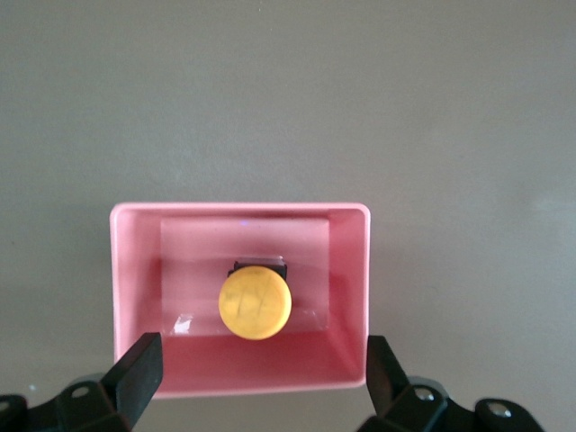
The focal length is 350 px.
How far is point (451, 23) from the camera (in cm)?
27.6
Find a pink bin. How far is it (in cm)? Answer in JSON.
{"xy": [175, 249], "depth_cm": 25.8}
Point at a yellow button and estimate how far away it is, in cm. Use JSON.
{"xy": [255, 301], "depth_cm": 18.2}
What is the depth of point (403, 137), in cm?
27.5
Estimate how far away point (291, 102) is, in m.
0.264
